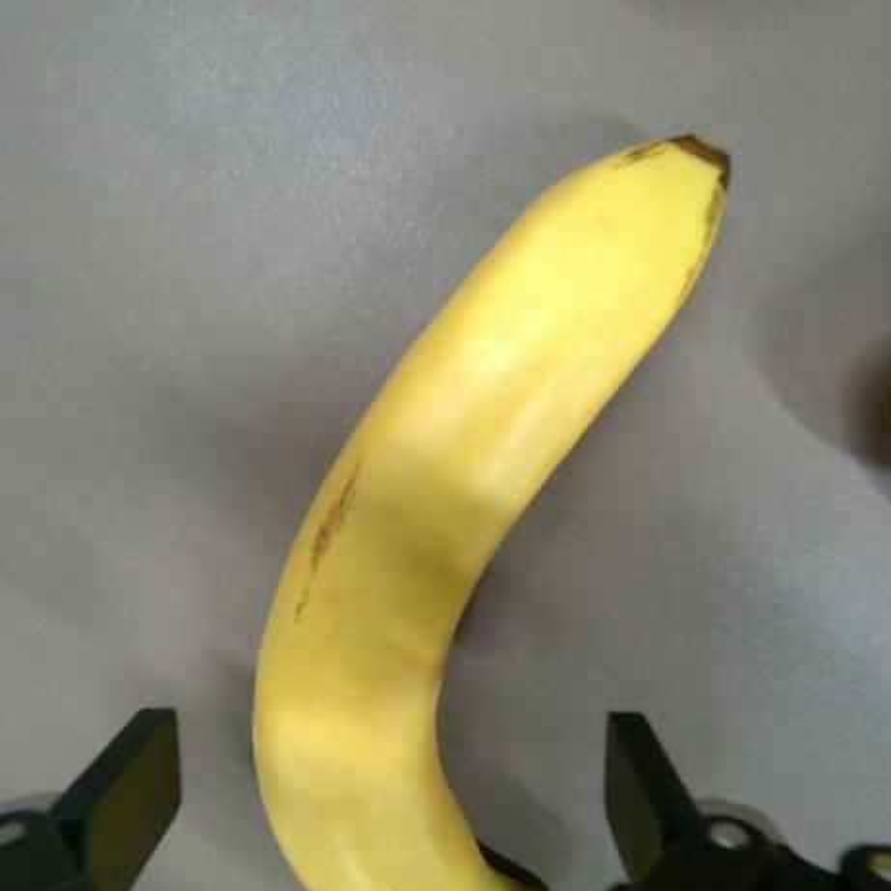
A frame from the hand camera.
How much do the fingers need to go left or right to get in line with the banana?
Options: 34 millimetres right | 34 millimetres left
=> 34 millimetres right
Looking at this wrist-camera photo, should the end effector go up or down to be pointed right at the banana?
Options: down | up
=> up
